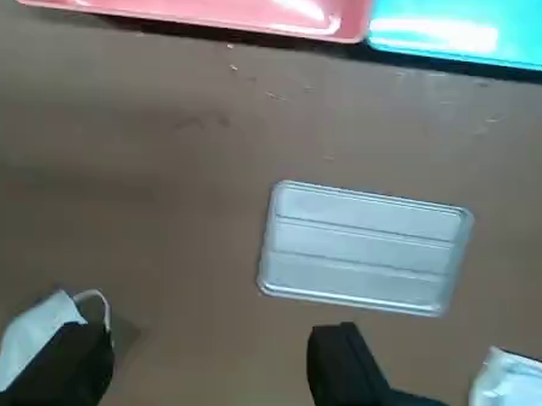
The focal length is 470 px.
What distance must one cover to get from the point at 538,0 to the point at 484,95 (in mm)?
109

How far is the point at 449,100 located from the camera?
21.02 inches

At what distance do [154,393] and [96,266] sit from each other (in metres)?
0.20

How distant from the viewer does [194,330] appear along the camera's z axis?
1.996ft

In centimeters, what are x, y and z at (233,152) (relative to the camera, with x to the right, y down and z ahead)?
(-4.5, -5.9, 54.2)

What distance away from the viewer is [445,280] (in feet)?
1.96

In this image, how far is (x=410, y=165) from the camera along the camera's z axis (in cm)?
55.4

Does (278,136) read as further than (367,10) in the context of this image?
Yes

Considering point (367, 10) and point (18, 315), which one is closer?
point (367, 10)

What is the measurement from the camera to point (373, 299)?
0.60m

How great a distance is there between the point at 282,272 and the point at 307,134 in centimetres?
17.6

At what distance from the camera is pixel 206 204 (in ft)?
1.83

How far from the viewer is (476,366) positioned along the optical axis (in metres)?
0.64

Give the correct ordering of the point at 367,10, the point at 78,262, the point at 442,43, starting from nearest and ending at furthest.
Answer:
the point at 367,10 < the point at 442,43 < the point at 78,262

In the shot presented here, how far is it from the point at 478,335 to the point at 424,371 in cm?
8.5

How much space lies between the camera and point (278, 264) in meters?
0.58

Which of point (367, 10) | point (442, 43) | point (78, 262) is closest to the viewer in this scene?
point (367, 10)

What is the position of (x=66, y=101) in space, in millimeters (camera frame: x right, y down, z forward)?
(-235, -117, 518)

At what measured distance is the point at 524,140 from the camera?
55.0 cm

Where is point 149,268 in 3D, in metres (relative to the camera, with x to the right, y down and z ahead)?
(-0.153, 0.082, 0.581)

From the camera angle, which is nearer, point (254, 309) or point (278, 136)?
point (278, 136)

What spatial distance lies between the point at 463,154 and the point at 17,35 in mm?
526

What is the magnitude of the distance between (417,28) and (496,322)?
38.3cm
